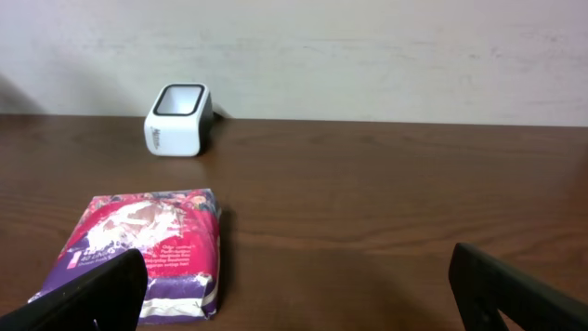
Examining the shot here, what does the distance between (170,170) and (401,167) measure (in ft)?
1.143

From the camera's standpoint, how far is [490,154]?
486mm

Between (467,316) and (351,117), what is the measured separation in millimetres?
535

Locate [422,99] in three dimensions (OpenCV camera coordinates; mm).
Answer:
(243, -124, 570)

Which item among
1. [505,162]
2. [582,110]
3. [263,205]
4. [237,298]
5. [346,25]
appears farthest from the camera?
[582,110]

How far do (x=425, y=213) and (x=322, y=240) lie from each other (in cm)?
13.6

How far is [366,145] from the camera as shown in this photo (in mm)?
517

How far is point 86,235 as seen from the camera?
25.6cm

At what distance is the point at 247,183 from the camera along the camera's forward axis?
0.422 meters

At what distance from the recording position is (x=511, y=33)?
0.501m

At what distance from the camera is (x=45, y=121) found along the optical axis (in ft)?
2.040

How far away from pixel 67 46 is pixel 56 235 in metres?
0.419

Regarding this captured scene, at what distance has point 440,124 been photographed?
0.591 m

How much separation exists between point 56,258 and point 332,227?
29.6 cm

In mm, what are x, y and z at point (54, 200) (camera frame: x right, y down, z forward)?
(-318, 46, 394)

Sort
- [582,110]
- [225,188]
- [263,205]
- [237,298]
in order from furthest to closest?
1. [582,110]
2. [225,188]
3. [263,205]
4. [237,298]

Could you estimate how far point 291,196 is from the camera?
0.396 meters

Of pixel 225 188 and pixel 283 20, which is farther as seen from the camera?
pixel 283 20

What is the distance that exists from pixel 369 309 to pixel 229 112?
467mm

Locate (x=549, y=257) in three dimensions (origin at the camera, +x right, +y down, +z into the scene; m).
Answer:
(0.261, 0.093, 0.306)

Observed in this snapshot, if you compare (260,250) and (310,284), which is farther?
(260,250)

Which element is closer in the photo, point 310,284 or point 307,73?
point 310,284

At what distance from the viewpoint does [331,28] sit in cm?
51.8
